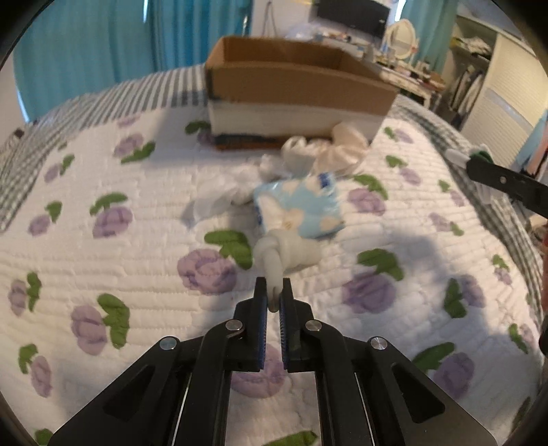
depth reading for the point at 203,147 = 23.4 centimeters
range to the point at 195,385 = 4.4 centimeters
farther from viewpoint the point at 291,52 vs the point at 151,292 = the point at 291,52
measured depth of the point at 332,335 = 6.7 centimeters
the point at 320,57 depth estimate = 27.2 centimeters
